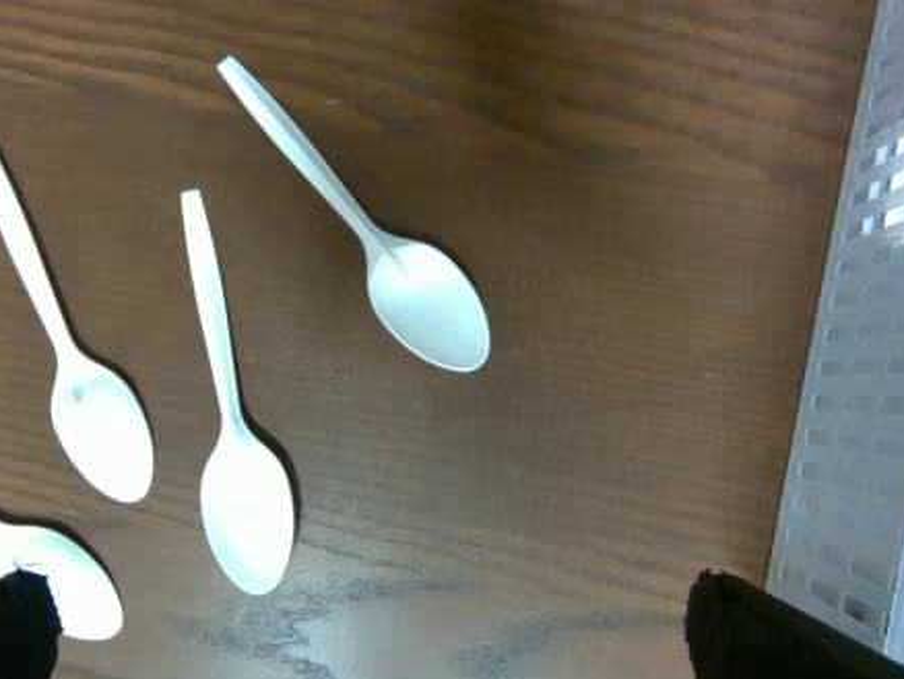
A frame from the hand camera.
* **the spoon @ <31, 547> lateral displacement from the jaws:** Left by 141 millimetres.
* **end effector advance needed to reach the spoon @ <31, 547>:** 150 millimetres.
